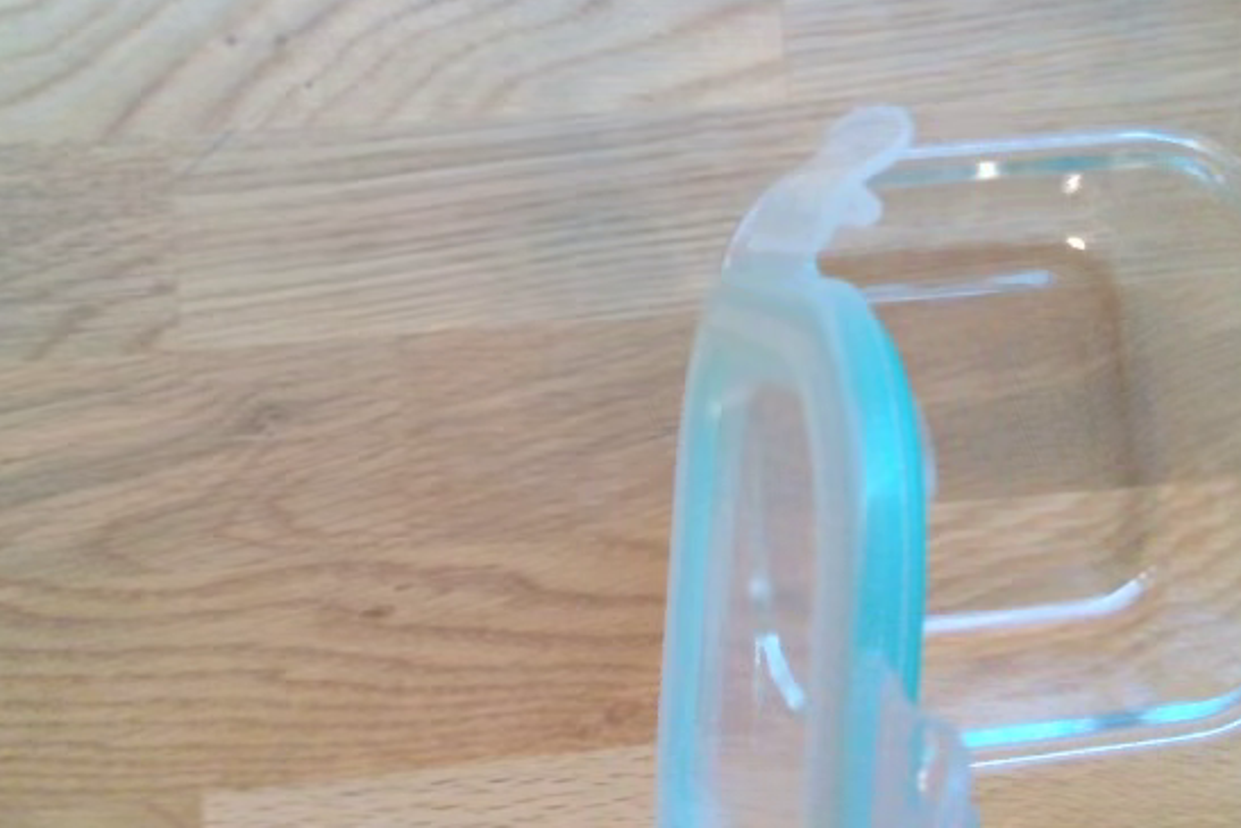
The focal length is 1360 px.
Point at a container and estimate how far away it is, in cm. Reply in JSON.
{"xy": [1037, 334], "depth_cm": 33.9}
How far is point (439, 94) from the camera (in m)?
0.328
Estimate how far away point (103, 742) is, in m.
0.310
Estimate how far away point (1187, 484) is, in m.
0.342
